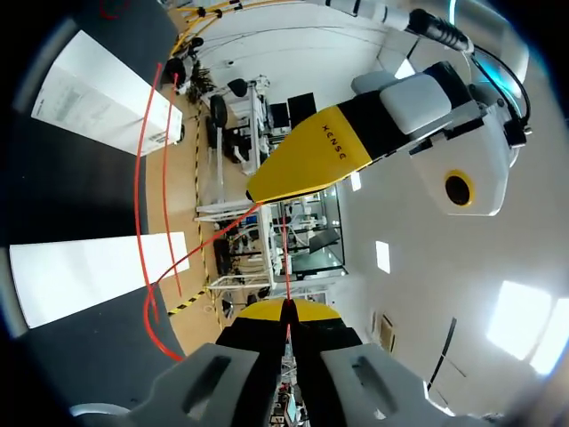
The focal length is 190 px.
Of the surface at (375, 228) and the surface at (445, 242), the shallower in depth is the surface at (445, 242).
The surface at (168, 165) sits 1.37m from the camera.
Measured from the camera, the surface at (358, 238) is 4.69m away.
